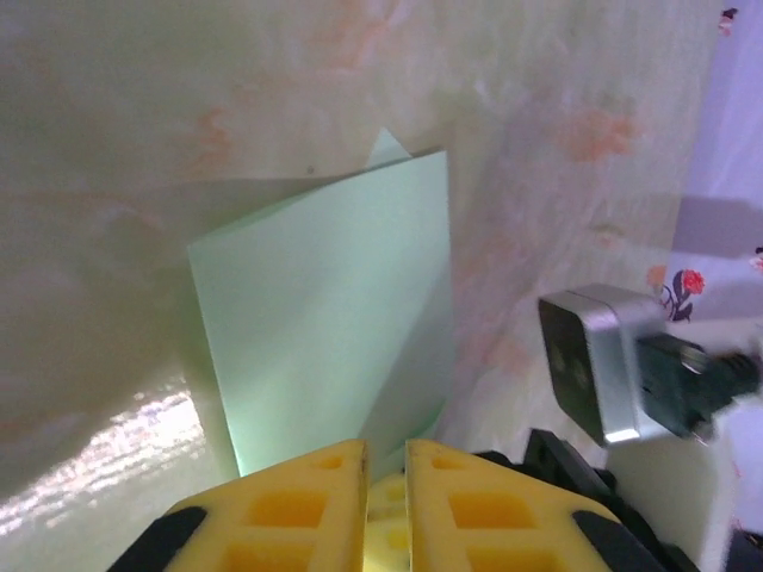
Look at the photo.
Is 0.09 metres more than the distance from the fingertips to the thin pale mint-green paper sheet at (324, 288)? yep
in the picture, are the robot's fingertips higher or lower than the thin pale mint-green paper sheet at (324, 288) lower
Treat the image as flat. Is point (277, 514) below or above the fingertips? below
